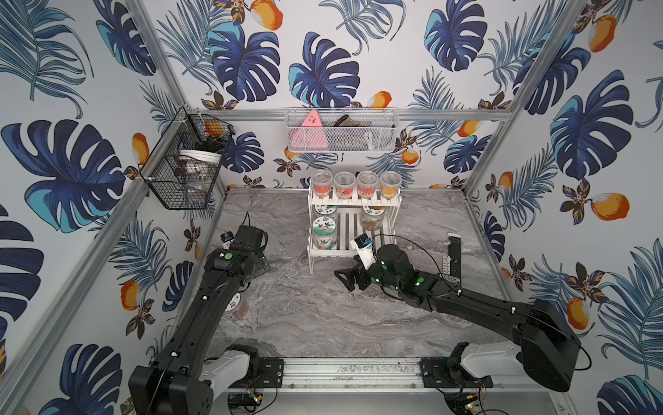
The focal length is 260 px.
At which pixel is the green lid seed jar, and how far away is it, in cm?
(320, 210), 88.0 cm
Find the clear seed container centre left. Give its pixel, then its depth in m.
(344, 182), 0.792 m
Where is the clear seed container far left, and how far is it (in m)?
(321, 180), 0.796 m
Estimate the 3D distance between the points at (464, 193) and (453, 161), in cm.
19.4
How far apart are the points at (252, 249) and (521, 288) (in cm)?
94.0
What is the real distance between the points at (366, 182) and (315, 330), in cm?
50.4
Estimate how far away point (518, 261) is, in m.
0.943
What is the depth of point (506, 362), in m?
0.518
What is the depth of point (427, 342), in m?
0.821
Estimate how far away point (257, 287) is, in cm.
93.6
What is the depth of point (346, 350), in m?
0.806
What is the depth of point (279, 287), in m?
0.938
